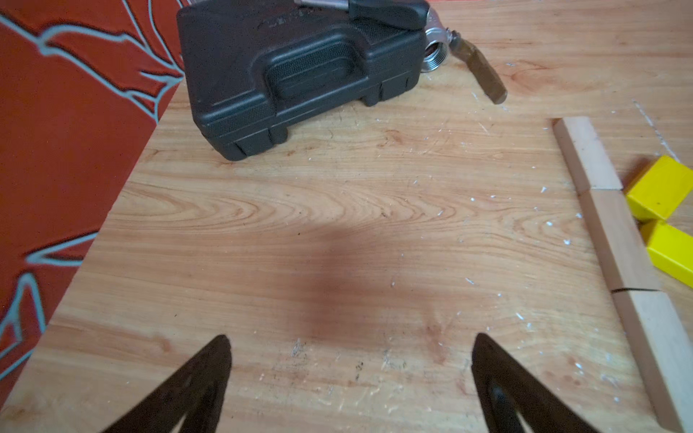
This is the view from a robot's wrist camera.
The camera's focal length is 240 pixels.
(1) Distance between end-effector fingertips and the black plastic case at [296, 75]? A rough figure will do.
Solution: 230 millimetres
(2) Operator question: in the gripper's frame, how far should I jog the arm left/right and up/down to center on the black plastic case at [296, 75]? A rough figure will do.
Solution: Left 53 millimetres; up 90 millimetres
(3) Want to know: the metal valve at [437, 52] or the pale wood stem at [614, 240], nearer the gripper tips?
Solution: The pale wood stem
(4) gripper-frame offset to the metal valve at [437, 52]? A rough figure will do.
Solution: Right 100 millimetres; up 112 millimetres; forward 263 millimetres
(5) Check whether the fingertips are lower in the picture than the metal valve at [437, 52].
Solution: Yes
